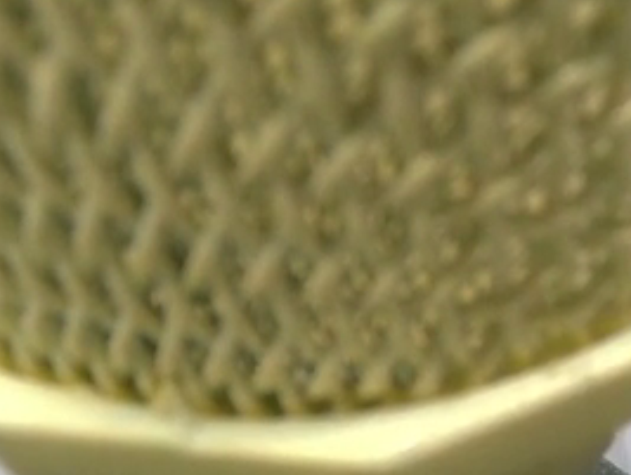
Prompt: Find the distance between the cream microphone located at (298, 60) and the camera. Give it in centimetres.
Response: Around 5.0 cm.

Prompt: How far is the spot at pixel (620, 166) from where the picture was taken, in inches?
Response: Around 2.1 in.

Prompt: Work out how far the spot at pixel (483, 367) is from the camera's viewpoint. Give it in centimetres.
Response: Around 5.9 cm.

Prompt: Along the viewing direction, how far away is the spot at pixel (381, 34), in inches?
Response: Around 1.9 in.

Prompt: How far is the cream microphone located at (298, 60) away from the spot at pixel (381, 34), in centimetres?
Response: Around 0.5 cm.

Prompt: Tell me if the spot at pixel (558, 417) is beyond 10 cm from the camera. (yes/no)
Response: No.

